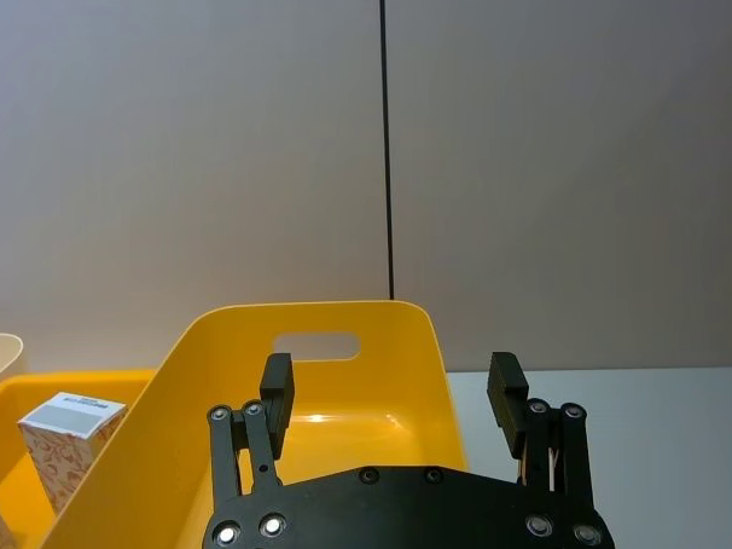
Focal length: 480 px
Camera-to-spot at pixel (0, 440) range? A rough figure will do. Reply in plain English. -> Approximately 16 inches.
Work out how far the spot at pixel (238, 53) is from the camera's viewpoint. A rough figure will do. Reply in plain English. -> 15 inches, roughly.
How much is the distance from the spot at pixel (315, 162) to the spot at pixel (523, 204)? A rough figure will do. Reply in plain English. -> The distance is about 8 inches.
